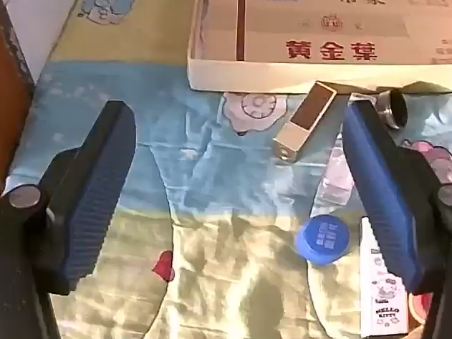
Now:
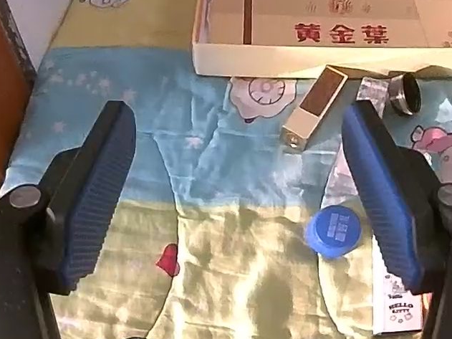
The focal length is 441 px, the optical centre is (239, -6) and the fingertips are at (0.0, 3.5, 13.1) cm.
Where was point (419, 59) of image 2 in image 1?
[406, 75]
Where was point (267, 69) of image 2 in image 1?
[259, 85]
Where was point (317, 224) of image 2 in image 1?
[307, 232]
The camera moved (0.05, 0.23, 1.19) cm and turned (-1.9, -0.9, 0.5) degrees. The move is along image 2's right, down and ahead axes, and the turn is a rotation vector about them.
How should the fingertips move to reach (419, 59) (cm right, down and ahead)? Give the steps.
In image 1: (406, 75)
Lens distortion: too large to triangulate
Estimated depth ≈ 29.3 cm
Right of the camera ≈ 12.8 cm
Down from the camera ≈ 4.6 cm
Offset = (right, down, depth) − fingertips = (12.8, 4.6, 29.3) − (0.0, 3.5, 13.1) = (12.8, 1.1, 16.2) cm
Would the fingertips close on that exact spot? no
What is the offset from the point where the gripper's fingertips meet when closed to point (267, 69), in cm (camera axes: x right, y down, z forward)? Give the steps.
In image 1: (259, 85)
Lens distortion: small
Without the rotation = (259, 85) rotated by (1.9, 0.9, -0.5) degrees = (267, 70)
Disparity in y = 70 − 69 = 1 px, too small to triangulate
Estimated depth ≈ 30.2 cm
Right of the camera = (x − centre x) × depth ÷ focal length = (267 − 239) × 30.2 ÷ 441 = 1.9 cm
Down from the camera = (y − centre y) × depth ÷ focal length = (69 − (-6)) × 30.2 ÷ 441 = 5.1 cm
Offset = (right, down, depth) − fingertips = (1.9, 5.1, 30.2) − (0.0, 3.5, 13.1) = (1.9, 1.6, 17.1) cm
Would the fingertips close on that exact spot? no
